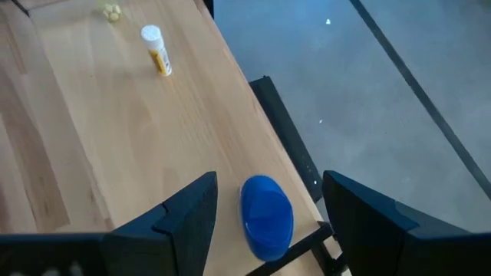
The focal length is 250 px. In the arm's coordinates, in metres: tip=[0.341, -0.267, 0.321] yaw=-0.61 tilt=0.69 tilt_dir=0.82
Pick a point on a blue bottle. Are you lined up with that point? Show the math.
Blue bottle: at (267, 216)
Where the gripper would land if it went straight down: (248, 198)
Error right in the image ≈ 0.014 m
Error up in the image ≈ -0.012 m
Image right, in the arm's axes = (cos(yaw), sin(yaw)) = (cos(-0.61), sin(-0.61)) = (0.820, -0.573)
Image up, in the arm's axes = (-sin(yaw), cos(yaw)) = (0.573, 0.820)
Move = error right × image right + error up × image up = 0.014 × (0.820, -0.573) + (-0.012) × (0.573, 0.820) = (0.005, -0.018) m
Goal = tip + move = (0.341, -0.267) + (0.005, -0.018) = (0.346, -0.285) m
Length of the move = √(0.005² + (-0.018)²) = 0.019 m
Lined up (within 0.02 m)? 0.019 < 0.02, so yes
